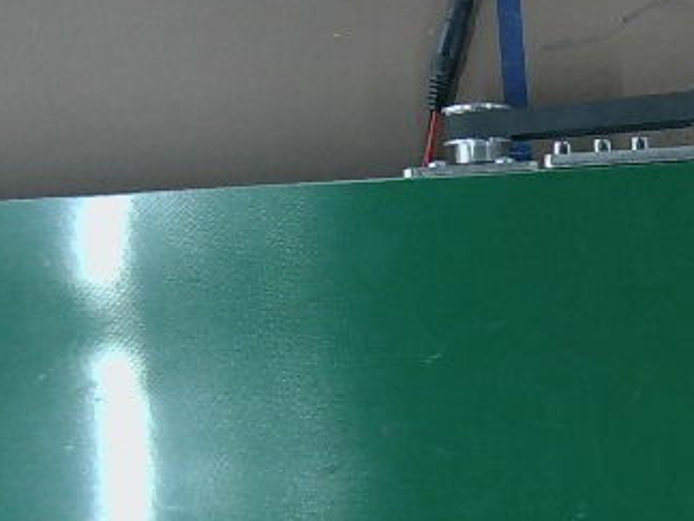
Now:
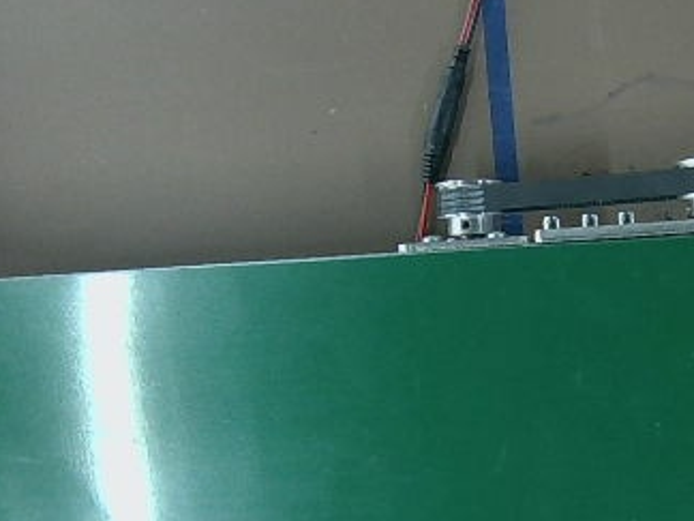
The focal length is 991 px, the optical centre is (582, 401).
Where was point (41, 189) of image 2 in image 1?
[38, 114]
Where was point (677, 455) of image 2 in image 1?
[690, 390]
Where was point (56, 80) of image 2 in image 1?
[52, 0]
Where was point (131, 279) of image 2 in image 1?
[130, 203]
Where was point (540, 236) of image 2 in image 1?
[551, 161]
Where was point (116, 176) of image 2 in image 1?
[115, 101]
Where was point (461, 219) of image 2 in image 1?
[469, 145]
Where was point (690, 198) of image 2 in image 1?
out of view
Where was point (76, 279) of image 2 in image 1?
[72, 203]
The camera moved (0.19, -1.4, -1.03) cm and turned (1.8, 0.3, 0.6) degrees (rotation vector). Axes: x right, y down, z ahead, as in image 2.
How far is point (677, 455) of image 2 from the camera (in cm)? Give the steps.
Match in image 1: (690, 390)
Lens distortion: small
Corrected for the turn = (690, 390) rotated by (-1.8, -0.3, -0.6) degrees = (685, 420)
Shift in y = 420 - 455 = -35 px
Pixels from centre = 420 - 401 = 19 px
Depth = (focal length * move down - pixels from centre * move ahead) / shift = (991 * (-1.4) - 19 * (-1.03)) / (-35) = (-1387.4 - (-19.57)) / (-35) = -1367.83 / (-35) = 39.1 cm
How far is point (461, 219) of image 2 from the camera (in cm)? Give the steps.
Match in image 1: (469, 145)
Lens distortion: small
Corrected for the turn = (469, 145) rotated by (-1.8, -0.3, -0.6) degrees = (462, 179)
Shift in y = 179 - 219 = -40 px
Pixels from centre = 179 - 401 = -222 px
Depth = (focal length * move down - pixels from centre * move ahead) / shift = (991 * (-1.4) - (-222) * (-1.03)) / (-40) = (-1387.4 - 228.66) / (-40) = -1616.06 / (-40) = 40.4 cm
